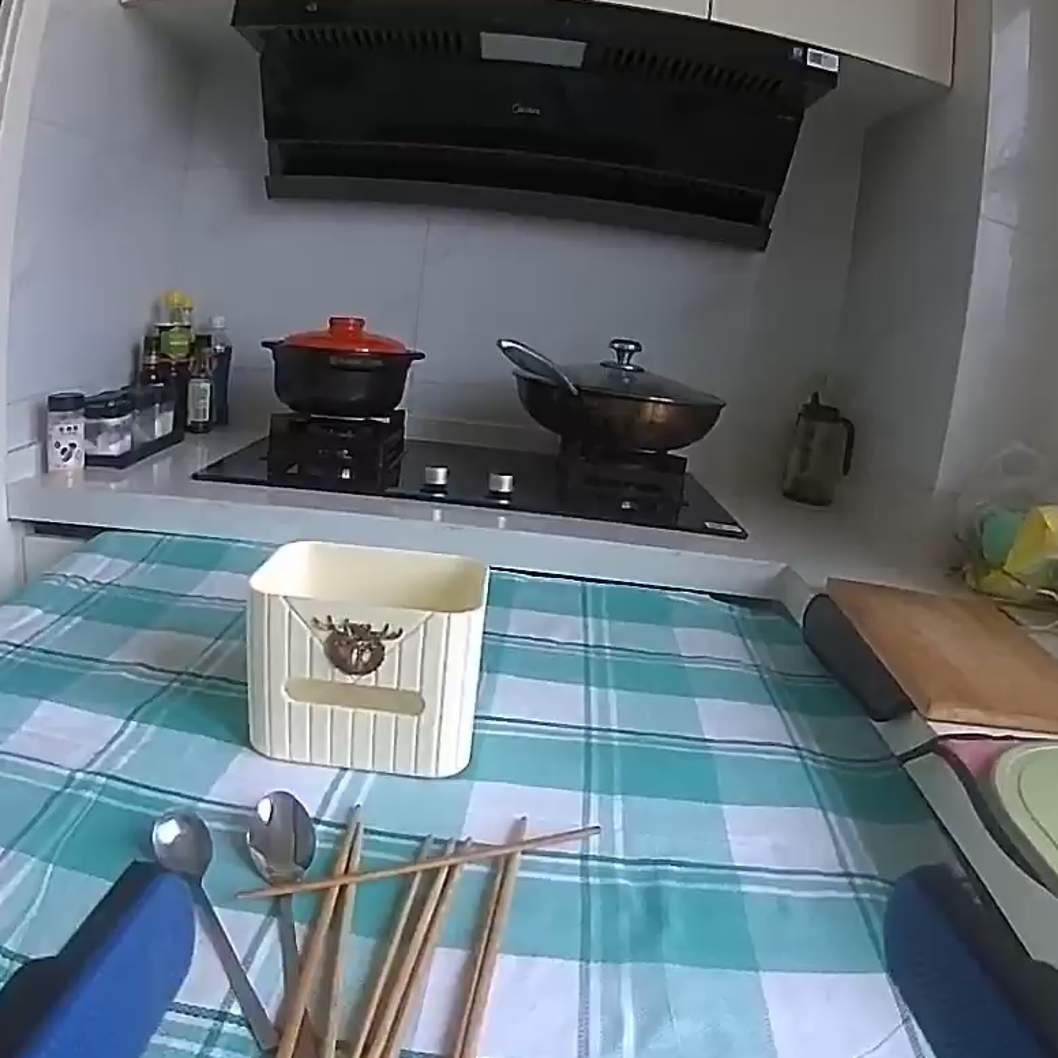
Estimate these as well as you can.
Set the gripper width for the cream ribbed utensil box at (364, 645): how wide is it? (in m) 0.159 metres
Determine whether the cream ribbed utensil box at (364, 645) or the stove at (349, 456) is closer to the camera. the cream ribbed utensil box
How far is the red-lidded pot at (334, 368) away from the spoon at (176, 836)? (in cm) 86.4 centimetres
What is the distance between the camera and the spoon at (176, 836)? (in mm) 444 millimetres
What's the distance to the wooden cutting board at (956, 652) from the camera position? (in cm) 71.2 centimetres
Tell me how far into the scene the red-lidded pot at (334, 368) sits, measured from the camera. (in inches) 45.4 inches
